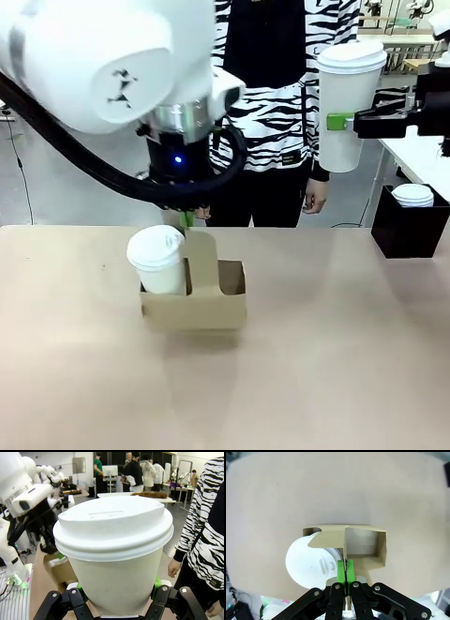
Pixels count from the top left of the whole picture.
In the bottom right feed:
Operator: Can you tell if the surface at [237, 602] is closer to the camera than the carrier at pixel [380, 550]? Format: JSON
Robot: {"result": false}
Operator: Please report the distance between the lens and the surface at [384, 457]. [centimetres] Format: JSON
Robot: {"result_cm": 36.5}
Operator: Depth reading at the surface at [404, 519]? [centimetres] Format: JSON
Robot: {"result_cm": 38.8}
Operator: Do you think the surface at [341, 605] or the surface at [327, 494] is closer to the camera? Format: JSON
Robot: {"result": "surface at [341, 605]"}
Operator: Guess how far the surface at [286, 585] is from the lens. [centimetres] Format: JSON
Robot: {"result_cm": 42.4}
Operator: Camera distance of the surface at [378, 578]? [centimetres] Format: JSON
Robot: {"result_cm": 41.3}
